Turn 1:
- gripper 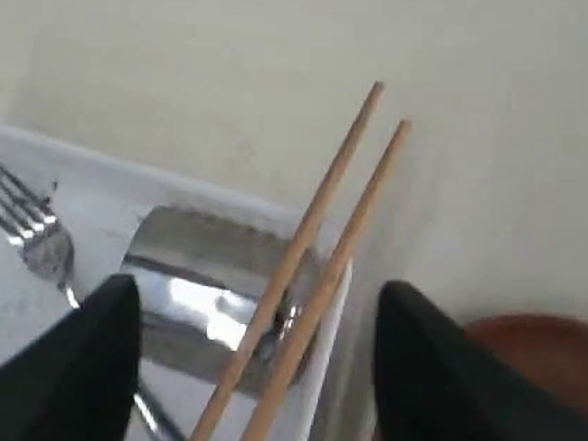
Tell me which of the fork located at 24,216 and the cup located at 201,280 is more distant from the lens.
the fork
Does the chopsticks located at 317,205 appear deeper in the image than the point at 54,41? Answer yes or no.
no
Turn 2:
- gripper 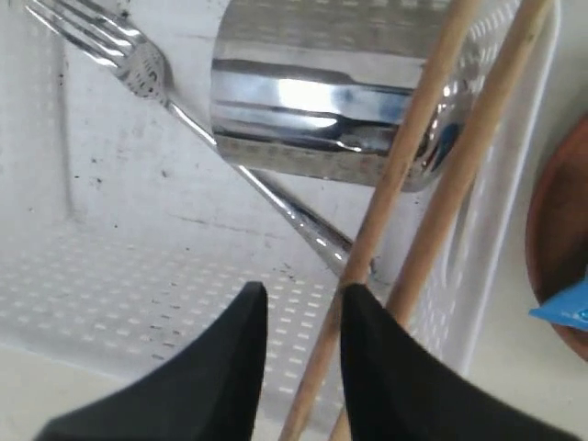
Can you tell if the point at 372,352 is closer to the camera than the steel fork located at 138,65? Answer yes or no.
yes
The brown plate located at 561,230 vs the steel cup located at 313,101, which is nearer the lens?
the steel cup
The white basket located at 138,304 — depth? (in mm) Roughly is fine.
200 mm
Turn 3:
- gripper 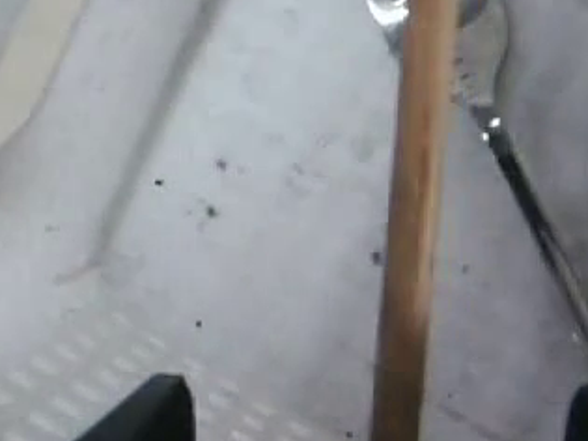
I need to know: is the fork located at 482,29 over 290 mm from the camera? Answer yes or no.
no
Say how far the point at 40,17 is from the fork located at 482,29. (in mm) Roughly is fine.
88 mm
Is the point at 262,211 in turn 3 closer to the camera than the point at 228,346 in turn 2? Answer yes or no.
no
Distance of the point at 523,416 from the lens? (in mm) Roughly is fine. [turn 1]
81 mm
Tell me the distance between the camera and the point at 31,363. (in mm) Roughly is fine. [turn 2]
303 mm
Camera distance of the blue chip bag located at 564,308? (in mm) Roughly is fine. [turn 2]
174 mm
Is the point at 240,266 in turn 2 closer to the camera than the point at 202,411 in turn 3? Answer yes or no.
no
